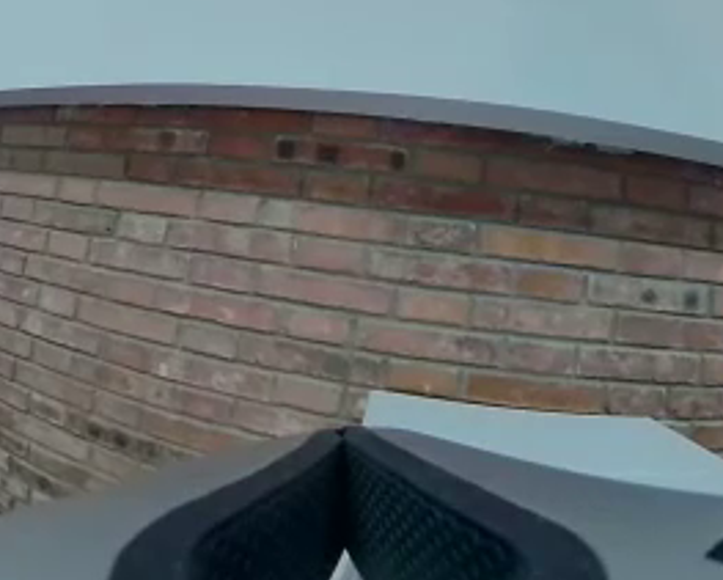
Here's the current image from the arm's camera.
- sensor-to-spot at pixel (111, 303) distance: 0.725 m
- depth at the spot at pixel (650, 122): 0.498 m
- depth of the spot at pixel (523, 116): 0.547 m
- the spot at pixel (564, 295) depth estimate: 0.650 m
- depth of the spot at pixel (592, 298): 0.646 m
